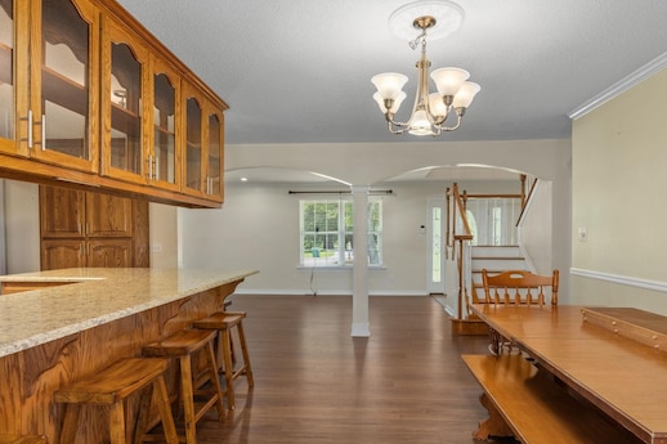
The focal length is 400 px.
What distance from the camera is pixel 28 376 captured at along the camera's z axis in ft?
5.23

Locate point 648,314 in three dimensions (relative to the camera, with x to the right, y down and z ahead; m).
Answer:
(1.67, 0.49, 2.02)

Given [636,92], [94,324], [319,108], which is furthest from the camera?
[319,108]

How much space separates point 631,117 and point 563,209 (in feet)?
5.36

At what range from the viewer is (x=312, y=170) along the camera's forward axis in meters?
4.63

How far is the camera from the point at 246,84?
9.42 feet

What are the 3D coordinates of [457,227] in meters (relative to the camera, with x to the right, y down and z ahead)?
(2.19, 0.10, 6.87)

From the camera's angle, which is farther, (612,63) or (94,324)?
(612,63)

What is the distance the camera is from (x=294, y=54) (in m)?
2.37

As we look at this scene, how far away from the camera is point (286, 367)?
3.50 meters

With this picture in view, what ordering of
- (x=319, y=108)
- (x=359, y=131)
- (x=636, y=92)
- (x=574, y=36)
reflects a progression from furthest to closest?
1. (x=359, y=131)
2. (x=319, y=108)
3. (x=636, y=92)
4. (x=574, y=36)

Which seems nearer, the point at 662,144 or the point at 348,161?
the point at 662,144

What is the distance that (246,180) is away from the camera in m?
7.49

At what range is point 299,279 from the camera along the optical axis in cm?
763

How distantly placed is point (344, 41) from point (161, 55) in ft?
3.44

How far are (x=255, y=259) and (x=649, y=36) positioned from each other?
6691mm

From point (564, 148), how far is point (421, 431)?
342 cm

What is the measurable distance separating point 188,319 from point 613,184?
329 centimetres

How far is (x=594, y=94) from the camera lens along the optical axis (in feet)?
9.58

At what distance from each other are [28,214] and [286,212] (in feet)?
13.0

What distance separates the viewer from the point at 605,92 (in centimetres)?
285

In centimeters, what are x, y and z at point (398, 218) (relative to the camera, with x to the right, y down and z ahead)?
(124, -6, 745)

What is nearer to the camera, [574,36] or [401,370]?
[574,36]
